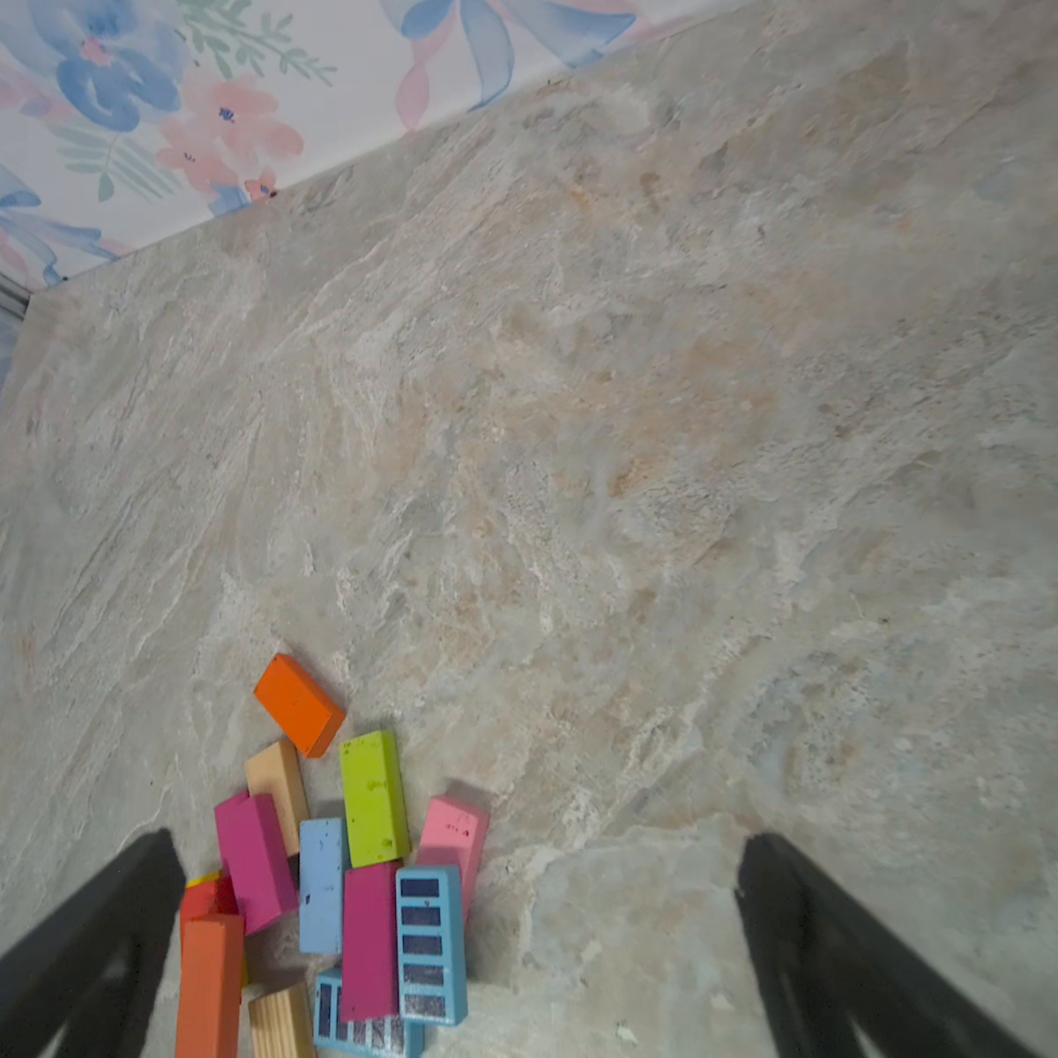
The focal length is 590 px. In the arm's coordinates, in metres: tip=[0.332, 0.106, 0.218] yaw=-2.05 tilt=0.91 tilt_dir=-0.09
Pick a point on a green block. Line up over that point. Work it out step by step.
Green block: at (375, 802)
Going straight down, the gripper lands at: (675, 805)
Offset right in the picture ≈ -0.158 m
Offset up in the picture ≈ -0.002 m
Picture right, in the arm's axes = (cos(yaw), sin(yaw)) = (cos(-2.05), sin(-2.05)) = (-0.461, -0.887)
Picture up, in the arm's axes = (-sin(yaw), cos(yaw)) = (0.887, -0.461)
Move = offset right × picture right + offset up × picture up = -0.158 × (-0.461, -0.887) + (-0.002) × (0.887, -0.461) = (0.071, 0.141) m
Target = tip + move = (0.332, 0.106) + (0.071, 0.141) = (0.403, 0.247) m
Distance to move = √(0.071² + 0.141²) = 0.158 m
Lined up before the move (within 0.02 m)? 0.158 ≥ 0.02, so no
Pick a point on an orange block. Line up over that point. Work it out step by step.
Orange block: at (304, 711)
Going straight down, the gripper lands at: (675, 805)
Offset right in the picture ≈ -0.211 m
Offset up in the picture ≈ 0.045 m
Picture right, in the arm's axes = (cos(yaw), sin(yaw)) = (cos(-2.05), sin(-2.05)) = (-0.461, -0.887)
Picture up, in the arm's axes = (-sin(yaw), cos(yaw)) = (0.887, -0.461)
Move = offset right × picture right + offset up × picture up = -0.211 × (-0.461, -0.887) + 0.045 × (0.887, -0.461) = (0.137, 0.166) m
Target = tip + move = (0.332, 0.106) + (0.137, 0.166) = (0.469, 0.272) m
Distance to move = √(0.137² + 0.166²) = 0.215 m
Lined up before the move (within 0.02 m)? 0.215 ≥ 0.02, so no
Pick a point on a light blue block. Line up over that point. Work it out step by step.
Light blue block: at (322, 831)
Going straight down, the gripper lands at: (675, 805)
Offset right in the picture ≈ -0.194 m
Offset up in the picture ≈ -0.017 m
Picture right, in the arm's axes = (cos(yaw), sin(yaw)) = (cos(-2.05), sin(-2.05)) = (-0.461, -0.887)
Picture up, in the arm's axes = (-sin(yaw), cos(yaw)) = (0.887, -0.461)
Move = offset right × picture right + offset up × picture up = -0.194 × (-0.461, -0.887) + (-0.017) × (0.887, -0.461) = (0.074, 0.180) m
Target = tip + move = (0.332, 0.106) + (0.074, 0.180) = (0.406, 0.286) m
Distance to move = √(0.074² + 0.180²) = 0.195 m
Lined up before the move (within 0.02 m)? 0.195 ≥ 0.02, so no
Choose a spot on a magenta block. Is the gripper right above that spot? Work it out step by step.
Magenta block: at (251, 835)
Going straight down, the gripper lands at: (675, 805)
Offset right in the picture ≈ -0.233 m
Offset up in the picture ≈ -0.020 m
Picture right, in the arm's axes = (cos(yaw), sin(yaw)) = (cos(-2.05), sin(-2.05)) = (-0.461, -0.887)
Picture up, in the arm's axes = (-sin(yaw), cos(yaw)) = (0.887, -0.461)
Move = offset right × picture right + offset up × picture up = -0.233 × (-0.461, -0.887) + (-0.020) × (0.887, -0.461) = (0.090, 0.216) m
Target = tip + move = (0.332, 0.106) + (0.090, 0.216) = (0.422, 0.322) m
Distance to move = √(0.090² + 0.216²) = 0.234 m
Lined up (within 0.02 m)? 0.234 ≥ 0.02, so no
